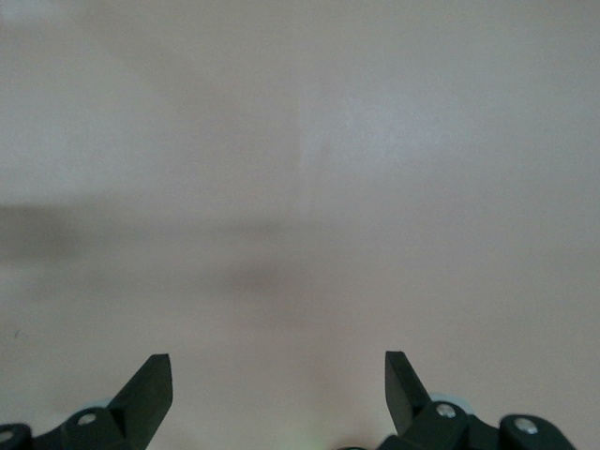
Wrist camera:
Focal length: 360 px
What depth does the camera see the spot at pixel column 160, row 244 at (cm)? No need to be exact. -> 69 cm
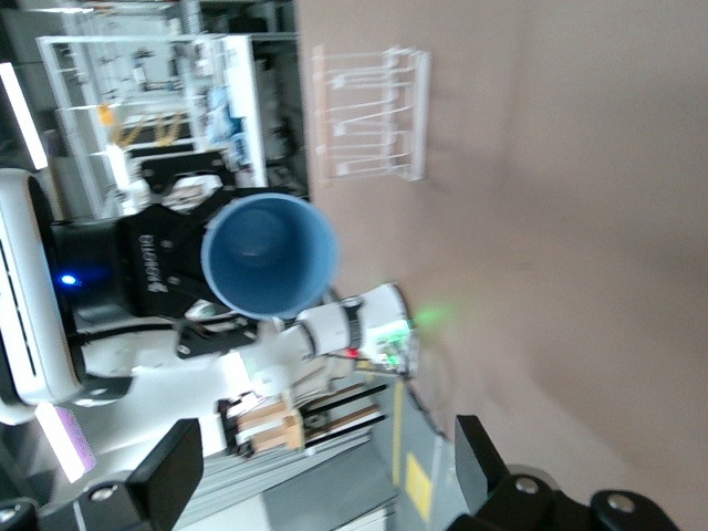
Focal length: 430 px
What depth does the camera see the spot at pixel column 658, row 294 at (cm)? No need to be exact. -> 46 cm
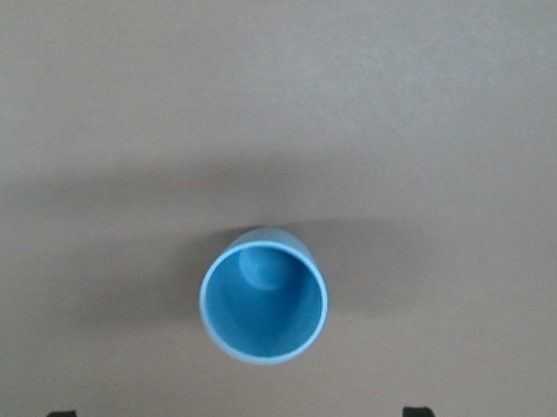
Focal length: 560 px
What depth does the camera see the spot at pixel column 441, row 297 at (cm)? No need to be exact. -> 46 cm
